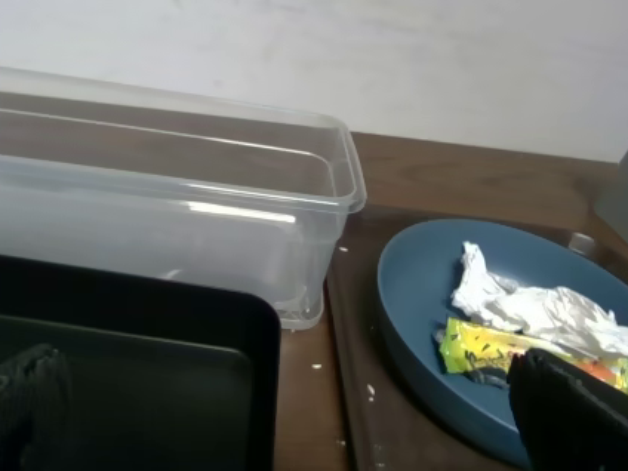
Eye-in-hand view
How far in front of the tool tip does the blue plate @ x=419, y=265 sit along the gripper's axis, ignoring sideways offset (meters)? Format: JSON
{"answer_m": 0.238}
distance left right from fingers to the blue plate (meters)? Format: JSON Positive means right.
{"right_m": 0.100}
